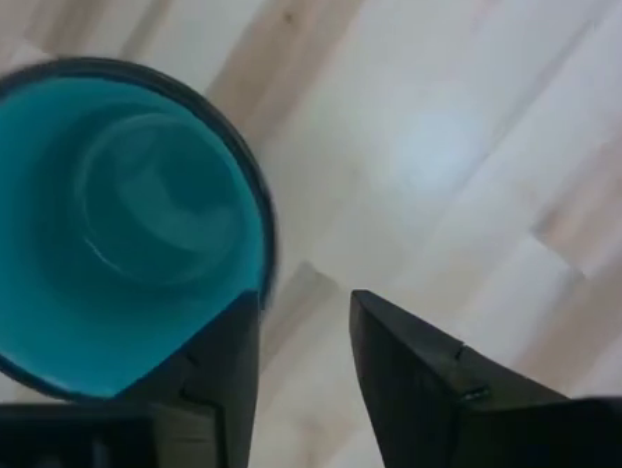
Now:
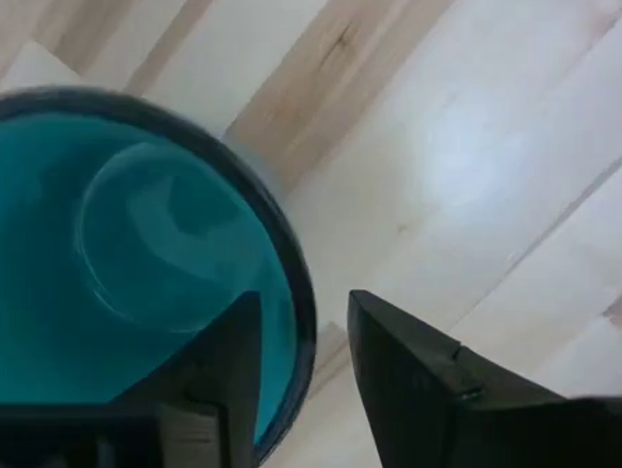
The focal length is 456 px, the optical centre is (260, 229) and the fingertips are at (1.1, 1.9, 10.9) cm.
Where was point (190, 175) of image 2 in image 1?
[179, 135]
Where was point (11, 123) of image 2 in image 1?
[24, 91]
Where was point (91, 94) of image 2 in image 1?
[90, 60]
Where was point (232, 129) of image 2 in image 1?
[207, 95]
